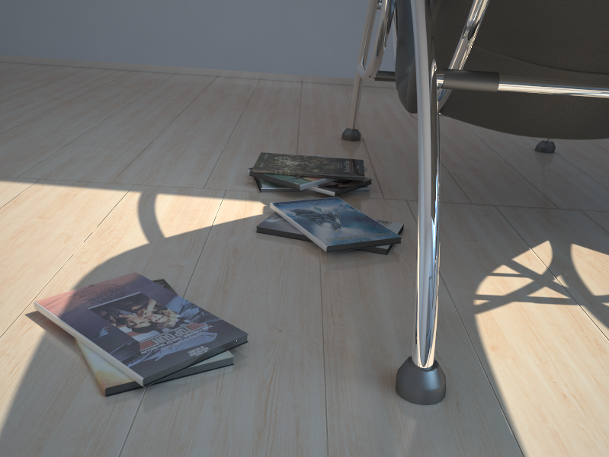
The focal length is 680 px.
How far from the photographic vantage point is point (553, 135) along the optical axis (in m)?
1.51

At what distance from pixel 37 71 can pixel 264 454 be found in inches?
136

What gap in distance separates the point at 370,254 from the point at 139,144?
3.75ft

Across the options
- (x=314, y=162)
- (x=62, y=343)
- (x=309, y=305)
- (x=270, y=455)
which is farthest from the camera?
(x=314, y=162)

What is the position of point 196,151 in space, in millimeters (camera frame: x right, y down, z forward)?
(-359, -257, 2269)

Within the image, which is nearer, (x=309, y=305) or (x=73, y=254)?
(x=309, y=305)

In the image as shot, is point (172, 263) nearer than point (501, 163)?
Yes

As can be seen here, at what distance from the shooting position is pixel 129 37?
397 centimetres

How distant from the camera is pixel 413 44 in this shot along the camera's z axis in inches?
64.6

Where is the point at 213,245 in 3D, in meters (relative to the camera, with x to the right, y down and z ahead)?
(-0.20, 0.04, 1.47)

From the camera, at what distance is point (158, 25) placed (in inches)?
155

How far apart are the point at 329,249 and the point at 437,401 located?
0.54m

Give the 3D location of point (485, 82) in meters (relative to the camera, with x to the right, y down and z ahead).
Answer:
(0.28, -0.23, 1.05)

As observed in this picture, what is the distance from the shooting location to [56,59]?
13.2ft

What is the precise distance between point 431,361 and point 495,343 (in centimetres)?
22

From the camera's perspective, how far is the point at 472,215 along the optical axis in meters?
1.78

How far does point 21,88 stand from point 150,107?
705 mm

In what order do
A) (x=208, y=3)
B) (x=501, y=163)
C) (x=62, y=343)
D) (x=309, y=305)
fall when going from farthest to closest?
(x=208, y=3), (x=501, y=163), (x=309, y=305), (x=62, y=343)

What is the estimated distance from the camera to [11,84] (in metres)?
3.31

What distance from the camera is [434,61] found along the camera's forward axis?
1.07 meters

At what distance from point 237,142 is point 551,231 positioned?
119 cm

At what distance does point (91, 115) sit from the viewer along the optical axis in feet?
8.93
